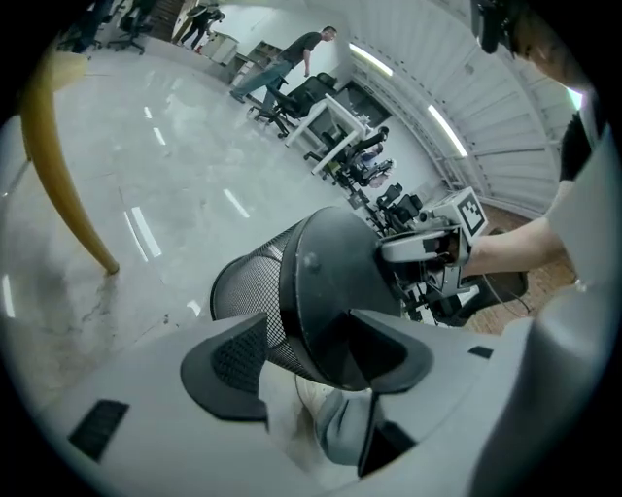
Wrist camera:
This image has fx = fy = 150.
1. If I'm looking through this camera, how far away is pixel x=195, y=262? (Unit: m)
0.283 m.
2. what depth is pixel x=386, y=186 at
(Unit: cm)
381.8 cm.
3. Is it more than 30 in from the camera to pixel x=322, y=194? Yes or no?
Yes.
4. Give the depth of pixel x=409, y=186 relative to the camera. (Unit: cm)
357.0 cm.
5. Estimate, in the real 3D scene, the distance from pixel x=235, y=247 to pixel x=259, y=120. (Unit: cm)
188.0 cm.
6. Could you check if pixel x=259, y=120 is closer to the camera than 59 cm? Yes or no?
No.
